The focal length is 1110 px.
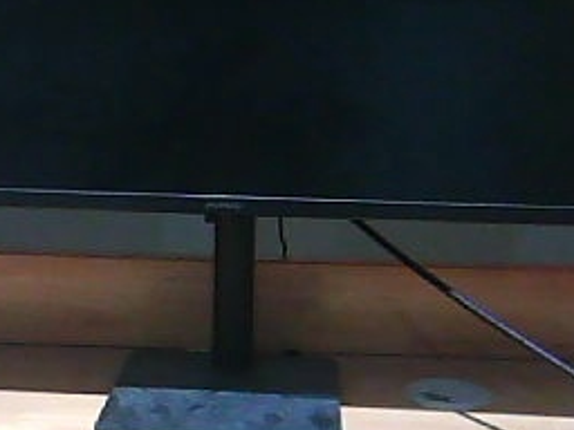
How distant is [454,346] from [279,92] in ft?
1.00

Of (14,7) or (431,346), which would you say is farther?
(431,346)

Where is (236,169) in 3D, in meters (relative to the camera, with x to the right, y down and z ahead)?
(-0.034, -0.032, 0.769)

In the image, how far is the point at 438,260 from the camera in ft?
3.11

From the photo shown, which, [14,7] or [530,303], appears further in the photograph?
[530,303]

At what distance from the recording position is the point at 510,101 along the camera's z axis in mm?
753

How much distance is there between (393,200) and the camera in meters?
0.77

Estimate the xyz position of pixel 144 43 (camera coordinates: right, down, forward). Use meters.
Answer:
(-0.096, -0.116, 0.752)

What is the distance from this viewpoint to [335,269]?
92.1 cm

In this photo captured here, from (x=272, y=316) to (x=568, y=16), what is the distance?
1.134 feet

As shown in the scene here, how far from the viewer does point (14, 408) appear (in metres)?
0.80

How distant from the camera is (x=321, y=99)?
758 mm

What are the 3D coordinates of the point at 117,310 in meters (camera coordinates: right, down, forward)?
(-0.142, 0.081, 0.929)

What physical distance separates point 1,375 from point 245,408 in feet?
0.68

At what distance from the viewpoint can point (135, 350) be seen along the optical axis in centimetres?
91.8

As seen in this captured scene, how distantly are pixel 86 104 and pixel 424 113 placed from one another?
23.0cm

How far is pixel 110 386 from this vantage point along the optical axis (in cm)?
84.6

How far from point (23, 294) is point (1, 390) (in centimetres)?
11.7

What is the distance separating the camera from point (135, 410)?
789 millimetres

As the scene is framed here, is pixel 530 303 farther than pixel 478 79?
Yes

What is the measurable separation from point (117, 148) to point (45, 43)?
85mm
